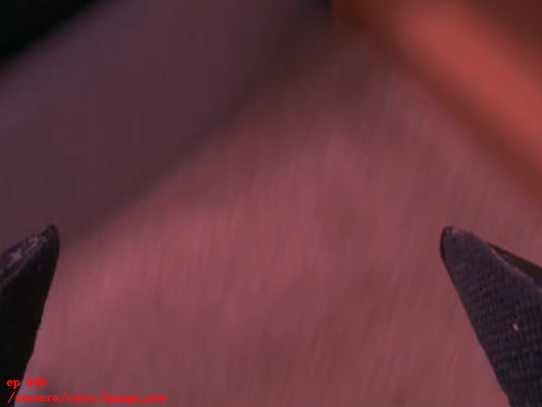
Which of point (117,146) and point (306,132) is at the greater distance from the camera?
Point (306,132).
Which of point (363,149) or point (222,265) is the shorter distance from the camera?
Point (222,265).
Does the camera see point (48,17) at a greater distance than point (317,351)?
No.
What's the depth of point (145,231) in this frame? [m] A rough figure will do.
0.55 meters.
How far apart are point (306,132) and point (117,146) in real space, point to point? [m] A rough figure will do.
0.27 meters.
